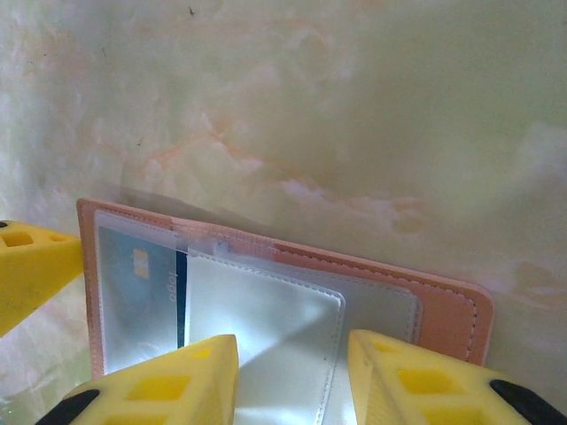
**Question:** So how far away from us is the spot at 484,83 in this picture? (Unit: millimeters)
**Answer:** about 73mm

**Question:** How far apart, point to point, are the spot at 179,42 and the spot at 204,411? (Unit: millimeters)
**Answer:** about 114mm

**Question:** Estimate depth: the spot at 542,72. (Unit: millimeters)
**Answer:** about 68mm

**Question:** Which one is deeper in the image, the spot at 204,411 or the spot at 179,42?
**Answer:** the spot at 179,42

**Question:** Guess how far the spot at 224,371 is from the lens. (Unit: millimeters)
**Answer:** about 79mm

